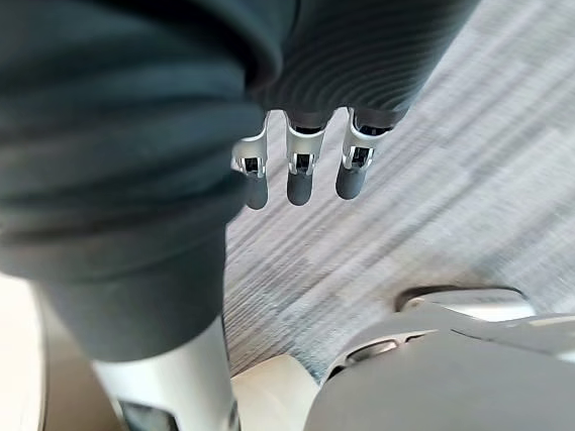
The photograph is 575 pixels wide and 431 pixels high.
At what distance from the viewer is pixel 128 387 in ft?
0.206

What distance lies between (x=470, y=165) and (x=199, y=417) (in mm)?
613

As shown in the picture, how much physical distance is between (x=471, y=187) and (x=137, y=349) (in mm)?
615

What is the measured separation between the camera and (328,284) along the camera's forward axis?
1.959 ft

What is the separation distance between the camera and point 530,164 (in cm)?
53.5

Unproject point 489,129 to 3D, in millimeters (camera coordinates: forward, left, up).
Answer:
(553, -354, 150)

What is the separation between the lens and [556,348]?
8.9 centimetres

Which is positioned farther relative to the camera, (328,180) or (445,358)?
(328,180)

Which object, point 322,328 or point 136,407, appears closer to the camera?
point 136,407

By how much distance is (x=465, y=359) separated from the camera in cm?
9.4

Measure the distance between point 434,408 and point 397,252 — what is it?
1.707ft

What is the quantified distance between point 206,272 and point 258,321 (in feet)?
1.996

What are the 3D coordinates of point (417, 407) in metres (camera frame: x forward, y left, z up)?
(0.081, -0.035, -0.052)

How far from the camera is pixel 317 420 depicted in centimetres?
9.5

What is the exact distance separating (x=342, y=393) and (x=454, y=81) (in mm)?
629

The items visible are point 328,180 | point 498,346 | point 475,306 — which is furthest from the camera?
point 328,180

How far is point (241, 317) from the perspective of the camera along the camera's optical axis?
645mm

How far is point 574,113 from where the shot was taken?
0.518 meters

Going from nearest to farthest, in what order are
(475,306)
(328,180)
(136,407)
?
(136,407) → (475,306) → (328,180)

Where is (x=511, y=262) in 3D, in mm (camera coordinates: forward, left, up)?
(536, -387, -83)

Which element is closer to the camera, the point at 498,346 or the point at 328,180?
the point at 498,346

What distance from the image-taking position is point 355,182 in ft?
0.561
